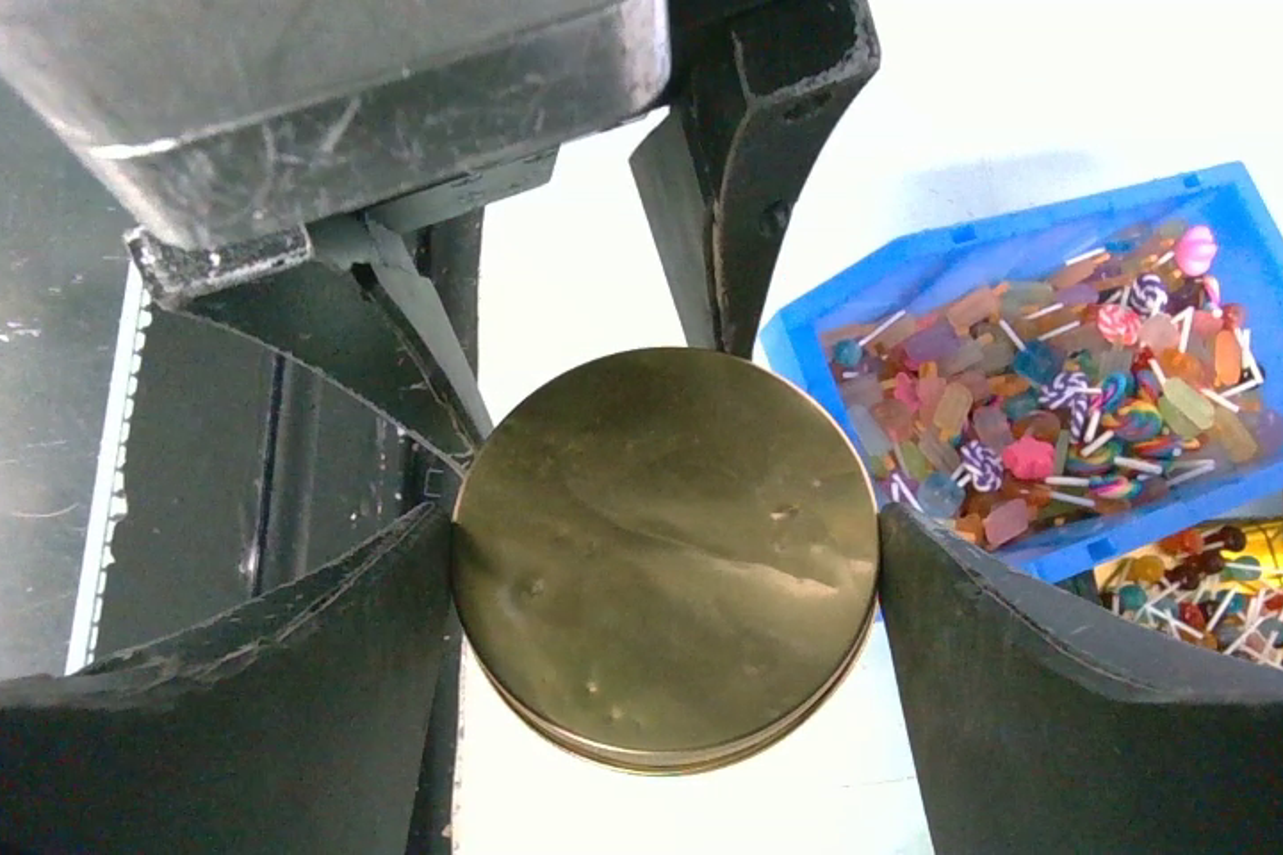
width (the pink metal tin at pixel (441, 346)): not in this picture
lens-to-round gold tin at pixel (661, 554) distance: 0.141 meters
